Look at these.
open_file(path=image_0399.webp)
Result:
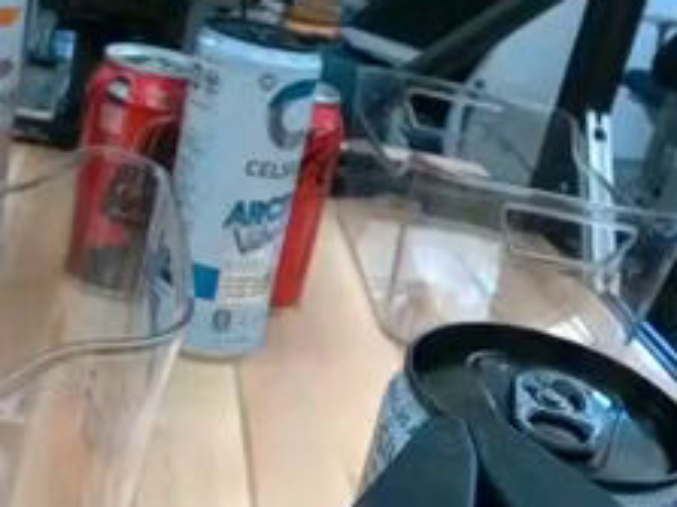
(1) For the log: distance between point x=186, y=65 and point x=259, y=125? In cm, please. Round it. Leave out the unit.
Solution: 8
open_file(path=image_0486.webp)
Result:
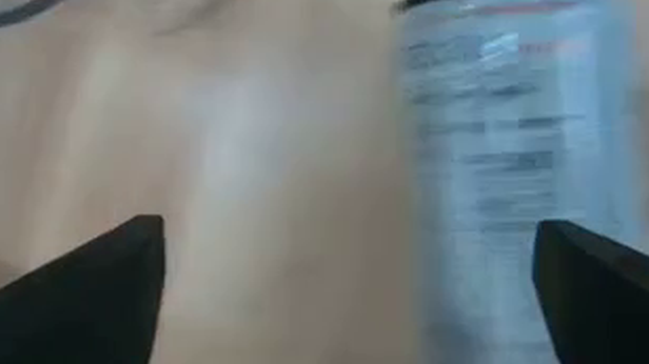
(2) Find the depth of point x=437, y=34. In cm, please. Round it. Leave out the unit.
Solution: 15
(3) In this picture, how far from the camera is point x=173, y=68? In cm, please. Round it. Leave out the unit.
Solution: 21
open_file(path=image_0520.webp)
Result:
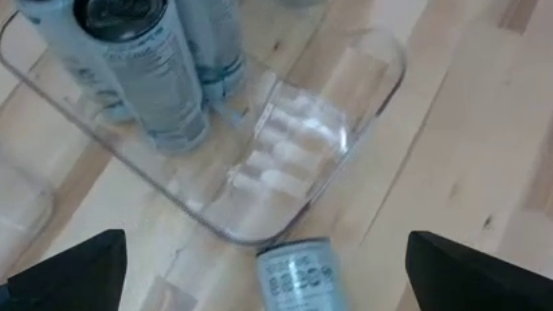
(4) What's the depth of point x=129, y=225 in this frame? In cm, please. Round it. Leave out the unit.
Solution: 35
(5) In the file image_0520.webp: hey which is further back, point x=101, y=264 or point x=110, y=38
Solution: point x=110, y=38
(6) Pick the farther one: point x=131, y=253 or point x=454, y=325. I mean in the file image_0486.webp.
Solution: point x=454, y=325
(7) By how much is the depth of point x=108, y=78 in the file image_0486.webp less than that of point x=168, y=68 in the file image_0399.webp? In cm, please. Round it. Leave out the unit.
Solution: 28
